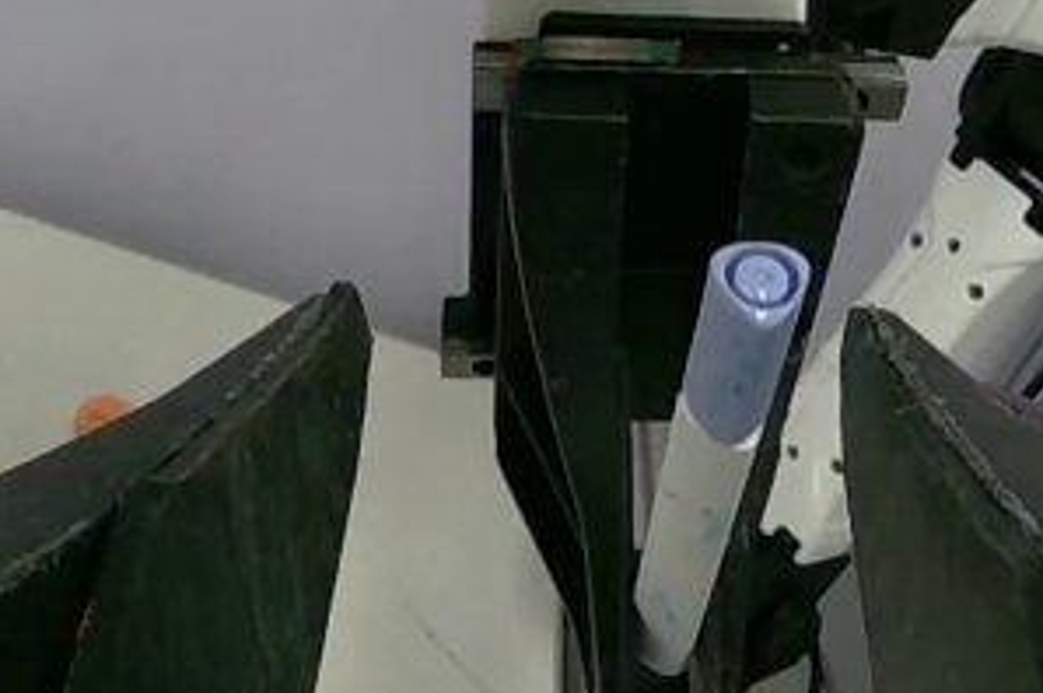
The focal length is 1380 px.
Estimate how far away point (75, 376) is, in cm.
73.6
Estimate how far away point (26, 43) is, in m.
0.826
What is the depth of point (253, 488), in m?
0.109
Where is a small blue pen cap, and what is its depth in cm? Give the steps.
Position in the image: (757, 281)
Edges: (697, 326), (787, 354)
Apparent span = √((787 − 697)² + (354 − 326)²) = 94 px
Actual span ≈ 1.2 cm
Depth = focal length × actual span ÷ apparent span = 1380 × 1.2 ÷ 94 = 17.6 cm
